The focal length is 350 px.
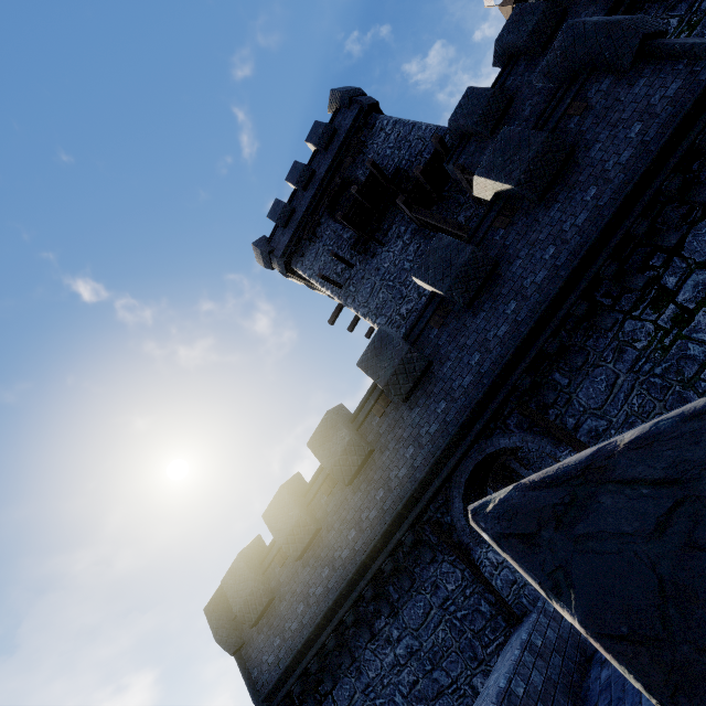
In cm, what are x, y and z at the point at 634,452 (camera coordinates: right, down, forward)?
(83, 29, 104)

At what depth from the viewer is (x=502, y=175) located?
876 cm

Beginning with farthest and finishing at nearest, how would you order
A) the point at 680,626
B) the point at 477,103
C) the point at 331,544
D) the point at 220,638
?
the point at 477,103 → the point at 220,638 → the point at 331,544 → the point at 680,626

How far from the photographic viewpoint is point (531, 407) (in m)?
8.25

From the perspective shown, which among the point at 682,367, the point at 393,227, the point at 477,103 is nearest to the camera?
the point at 682,367

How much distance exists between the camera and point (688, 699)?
895 millimetres

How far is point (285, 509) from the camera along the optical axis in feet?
36.1

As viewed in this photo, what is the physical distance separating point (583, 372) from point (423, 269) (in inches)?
179

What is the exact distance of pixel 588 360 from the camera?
7.84 m

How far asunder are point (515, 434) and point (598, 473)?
8.08 m

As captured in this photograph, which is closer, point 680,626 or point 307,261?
point 680,626

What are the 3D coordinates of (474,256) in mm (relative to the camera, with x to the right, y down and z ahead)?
(3065, -2427, 8875)

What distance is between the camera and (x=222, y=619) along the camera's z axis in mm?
12164

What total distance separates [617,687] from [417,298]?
1321cm

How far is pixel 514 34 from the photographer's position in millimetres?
12359

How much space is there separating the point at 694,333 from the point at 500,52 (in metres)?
12.5

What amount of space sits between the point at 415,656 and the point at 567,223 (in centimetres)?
1120

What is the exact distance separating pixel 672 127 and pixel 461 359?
251 inches

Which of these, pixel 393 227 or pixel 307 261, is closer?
pixel 393 227

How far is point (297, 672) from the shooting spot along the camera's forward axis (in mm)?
10359

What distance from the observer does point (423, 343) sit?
9.80 m

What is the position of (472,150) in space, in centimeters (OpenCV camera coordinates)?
(444, -751, 1310)

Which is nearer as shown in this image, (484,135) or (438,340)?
(438,340)
